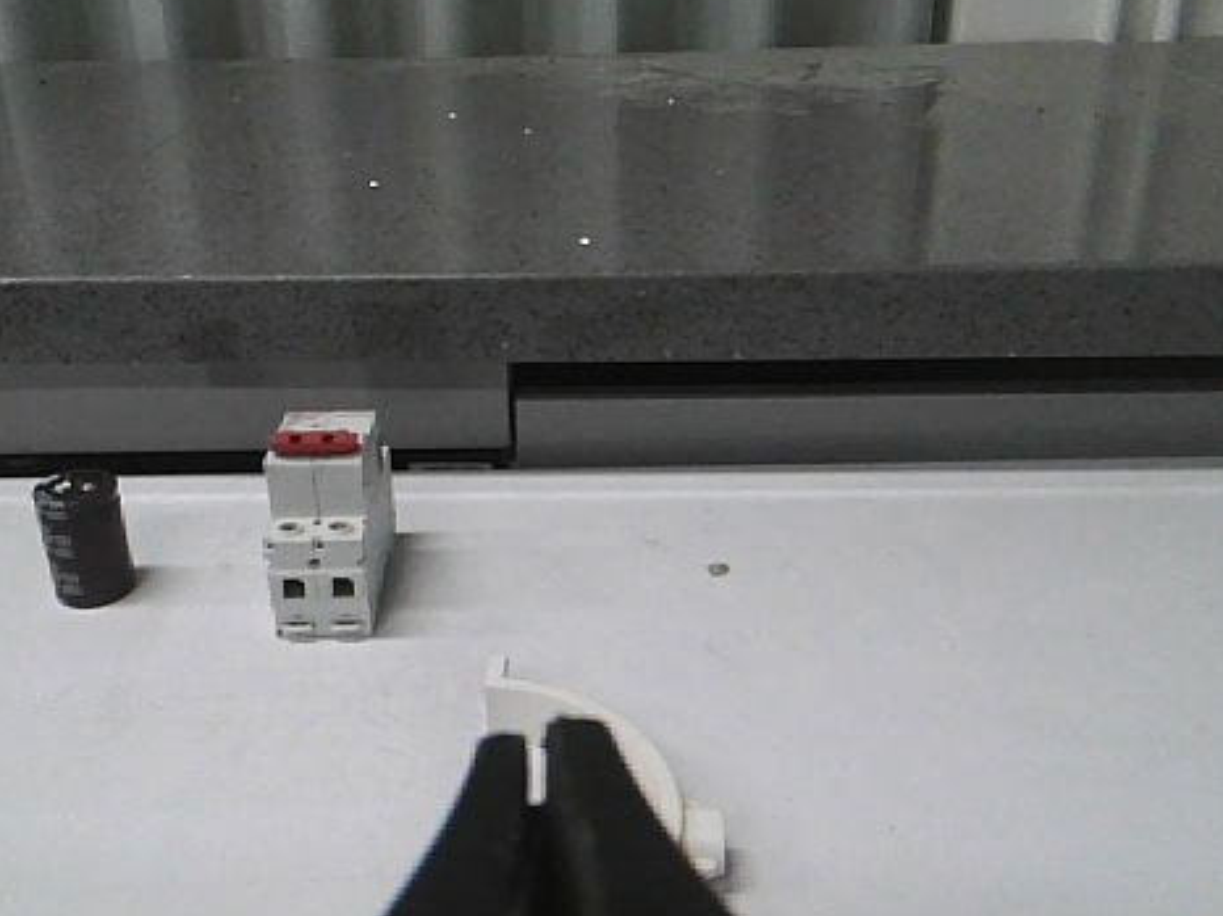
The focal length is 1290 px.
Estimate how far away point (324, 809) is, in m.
0.392
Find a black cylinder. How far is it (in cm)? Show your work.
Position in the image: (82, 528)
Endpoints: (71, 470), (98, 604)
Size in the image = sqrt((98 - 71)**2 + (604 - 470)**2) = 137 px
True size ~ 5.2 cm
Depth = focal length * true size / size in the image = 1290 * 5.2 / 137 = 49.0 cm
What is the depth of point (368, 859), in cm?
37.1
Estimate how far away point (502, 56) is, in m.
1.010
